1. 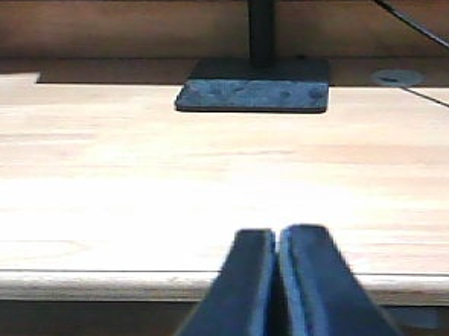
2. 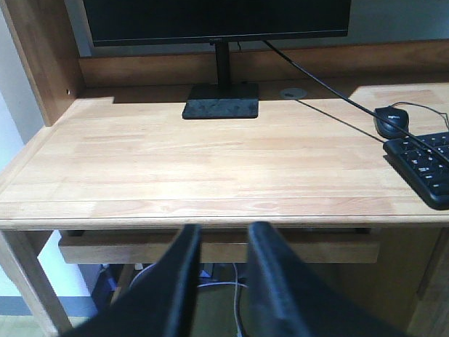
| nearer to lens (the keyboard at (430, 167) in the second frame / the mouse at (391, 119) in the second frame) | keyboard |
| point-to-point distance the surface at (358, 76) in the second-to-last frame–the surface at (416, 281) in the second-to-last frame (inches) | 17.4 |
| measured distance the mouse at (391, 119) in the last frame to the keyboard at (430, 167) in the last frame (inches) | 6.3 |
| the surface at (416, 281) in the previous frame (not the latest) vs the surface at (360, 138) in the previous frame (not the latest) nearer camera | surface at (416, 281) in the previous frame (not the latest) |
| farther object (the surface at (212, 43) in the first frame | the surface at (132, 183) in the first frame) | surface at (212, 43) in the first frame |
